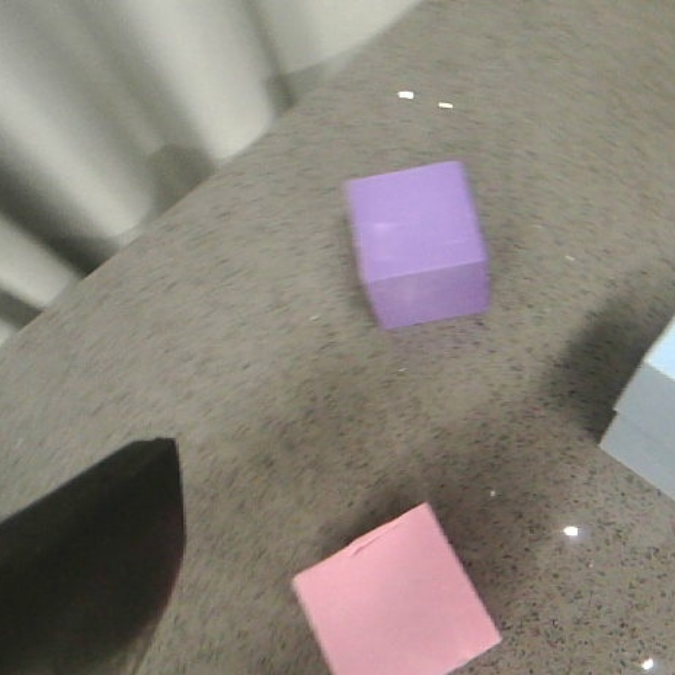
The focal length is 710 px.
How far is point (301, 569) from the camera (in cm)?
34.1
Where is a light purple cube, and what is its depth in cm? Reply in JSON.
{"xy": [421, 248], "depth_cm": 33.9}
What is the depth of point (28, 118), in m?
0.347
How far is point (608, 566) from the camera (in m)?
0.332
